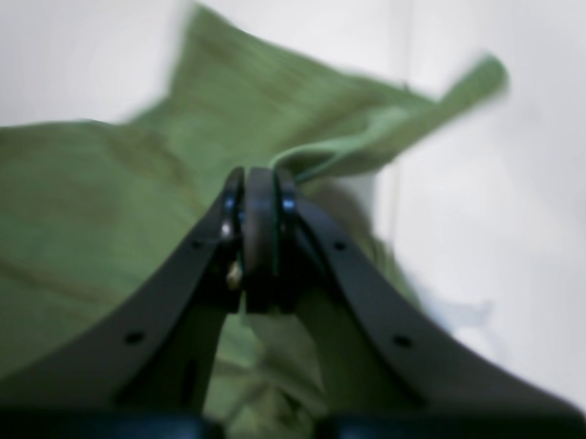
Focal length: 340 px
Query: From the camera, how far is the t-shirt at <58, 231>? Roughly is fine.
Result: 19 centimetres
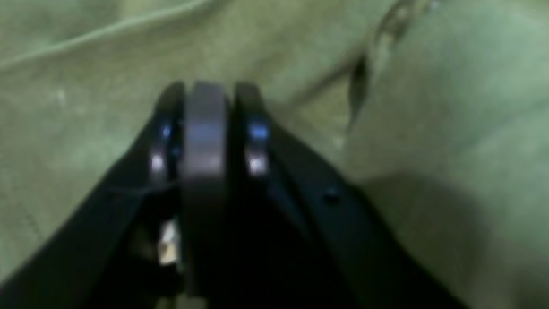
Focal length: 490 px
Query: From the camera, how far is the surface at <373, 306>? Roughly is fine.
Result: 6 centimetres
